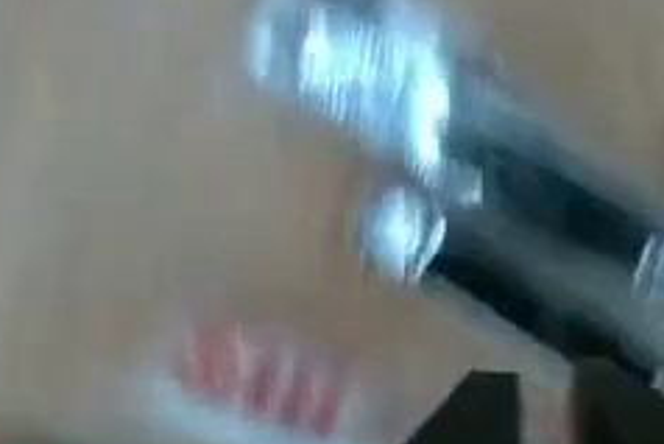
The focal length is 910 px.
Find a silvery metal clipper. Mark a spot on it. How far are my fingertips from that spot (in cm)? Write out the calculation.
Where the fingertips would meet: at (540, 387), depth: about 11.0 cm
Silvery metal clipper: at (366, 54), depth: about 13.6 cm
Ahead = object depth - fingertip depth = 13.6 - 11.0 = 2.6 cm
Right of the fingertips: about -2.4 cm
Down from the fingertips: about -4.5 cm
Distance = sqrt(ahead^2 + right^2 + down^2) = sqrt(2.6^2 + (-2.4)^2 + (-4.5)^2) = 5.7 cm
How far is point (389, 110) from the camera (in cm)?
13.8
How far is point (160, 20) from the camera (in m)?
0.14
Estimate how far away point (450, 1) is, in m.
0.14
